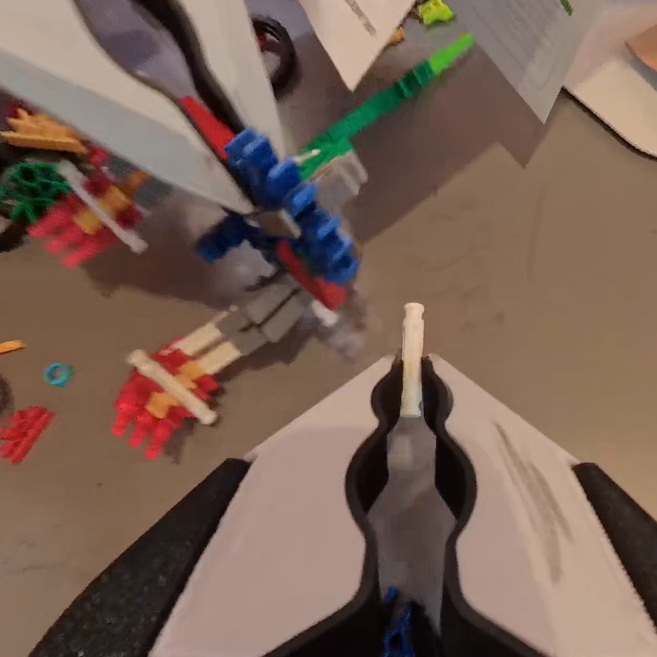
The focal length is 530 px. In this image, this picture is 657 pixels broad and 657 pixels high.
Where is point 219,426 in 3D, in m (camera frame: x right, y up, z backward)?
(-0.038, -0.039, -0.204)

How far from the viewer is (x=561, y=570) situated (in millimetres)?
66

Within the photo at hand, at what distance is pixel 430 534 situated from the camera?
0.542 ft

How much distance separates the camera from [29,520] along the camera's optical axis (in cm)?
20.8

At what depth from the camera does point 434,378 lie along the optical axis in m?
0.12

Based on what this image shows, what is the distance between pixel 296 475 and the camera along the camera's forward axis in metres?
0.09

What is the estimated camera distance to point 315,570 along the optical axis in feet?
0.23

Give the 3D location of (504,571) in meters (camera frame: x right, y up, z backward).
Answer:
(0.025, -0.035, -0.067)

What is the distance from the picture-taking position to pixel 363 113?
0.775 feet

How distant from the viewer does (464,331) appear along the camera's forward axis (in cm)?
19.6

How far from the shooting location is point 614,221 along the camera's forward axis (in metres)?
0.20
